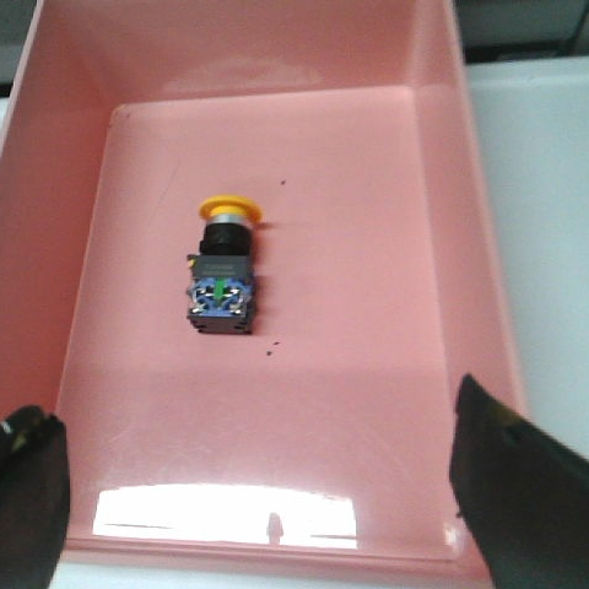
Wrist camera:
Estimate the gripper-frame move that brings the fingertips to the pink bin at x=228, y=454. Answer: 12 mm left, then 129 mm down, then 171 mm forward
